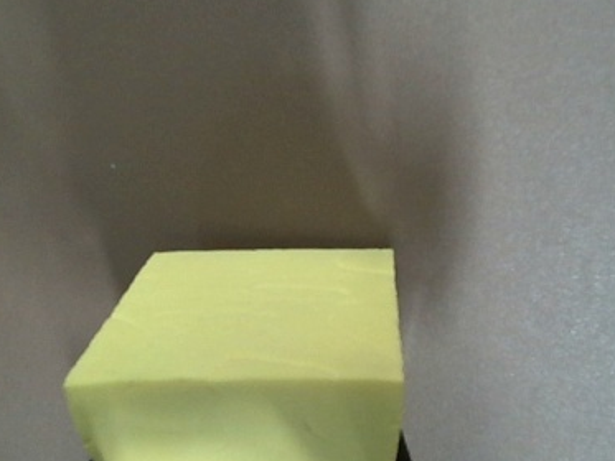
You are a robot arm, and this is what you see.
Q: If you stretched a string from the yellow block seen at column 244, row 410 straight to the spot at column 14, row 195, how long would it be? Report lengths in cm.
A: 10.5
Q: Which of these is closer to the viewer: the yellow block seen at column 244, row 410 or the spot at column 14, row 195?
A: yellow block seen at column 244, row 410
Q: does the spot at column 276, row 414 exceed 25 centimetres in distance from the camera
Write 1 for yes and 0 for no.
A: 0
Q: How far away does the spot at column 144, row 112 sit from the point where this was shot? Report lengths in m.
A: 0.167
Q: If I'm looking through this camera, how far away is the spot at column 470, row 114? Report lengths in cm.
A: 15.3
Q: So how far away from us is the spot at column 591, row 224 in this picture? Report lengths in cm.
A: 15.7
